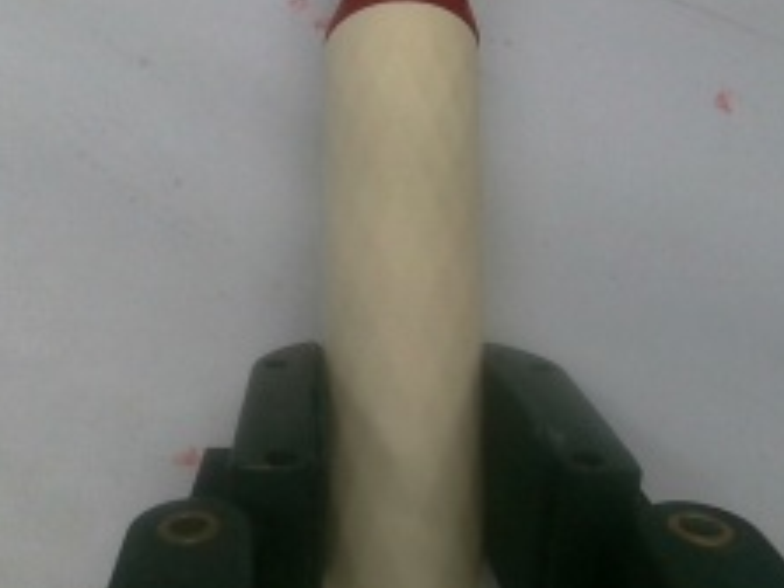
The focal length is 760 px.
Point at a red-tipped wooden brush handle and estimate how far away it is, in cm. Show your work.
Pixel: (400, 232)
Endpoints: (330, 388), (477, 388)
Size in pixels = 477 - 330 = 147 px
Real size ≈ 1.7 cm
Distance from the camera = focal length · real size / size in pixels = 760 · 1.7 / 147 = 8.8 cm
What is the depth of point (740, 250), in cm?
12.2
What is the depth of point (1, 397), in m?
0.113
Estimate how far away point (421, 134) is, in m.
0.095
